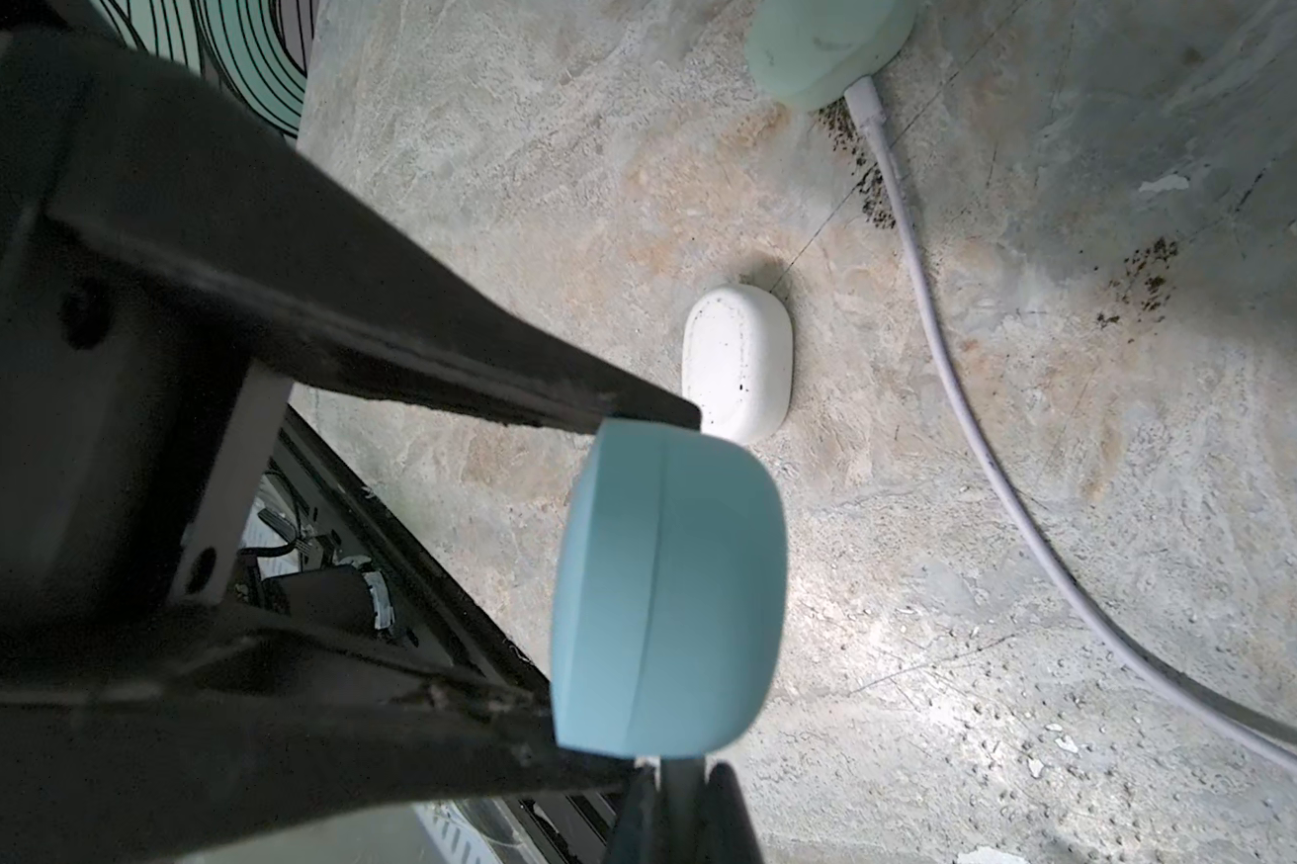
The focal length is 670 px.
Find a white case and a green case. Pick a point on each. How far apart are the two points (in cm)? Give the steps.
White case: pixel (735, 363), depth ≈ 24.7 cm
Green case: pixel (833, 28), depth ≈ 22.6 cm
Offset across the image ≈ 10.9 cm
Depth offset = 24.7 - 22.6 = 2.1 cm
Straight-line distance = sqrt(offset across the image^2 + depth offset^2) = sqrt(10.9^2 + 2.1^2) = 11.1 cm
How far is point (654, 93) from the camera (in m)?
0.307
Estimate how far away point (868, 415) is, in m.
0.246
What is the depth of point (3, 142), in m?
0.066
